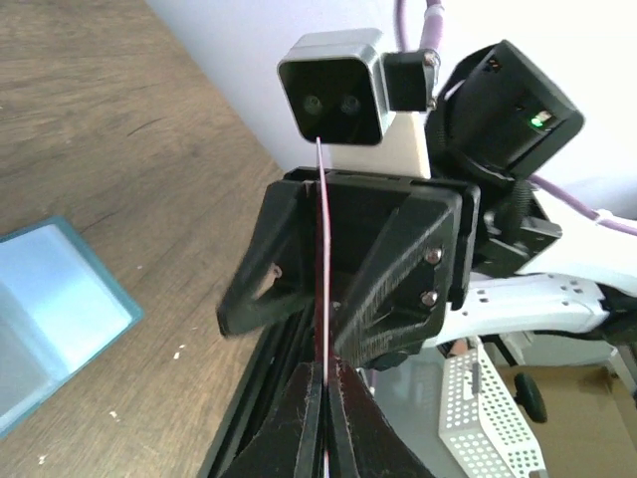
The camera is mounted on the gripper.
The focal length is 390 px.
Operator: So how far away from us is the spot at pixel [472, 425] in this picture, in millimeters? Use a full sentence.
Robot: From the lens, the spot at pixel [472, 425] is about 619 millimeters away.
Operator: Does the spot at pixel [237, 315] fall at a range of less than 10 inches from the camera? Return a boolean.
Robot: true
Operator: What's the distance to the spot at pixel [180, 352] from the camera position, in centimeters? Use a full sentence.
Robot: The depth of the spot at pixel [180, 352] is 34.4 centimeters.
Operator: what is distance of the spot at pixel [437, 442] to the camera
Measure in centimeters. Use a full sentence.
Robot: The depth of the spot at pixel [437, 442] is 64.4 centimeters.
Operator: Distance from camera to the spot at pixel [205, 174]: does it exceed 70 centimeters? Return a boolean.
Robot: false
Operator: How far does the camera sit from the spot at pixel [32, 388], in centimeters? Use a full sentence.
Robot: The spot at pixel [32, 388] has a depth from the camera of 23.0 centimeters.
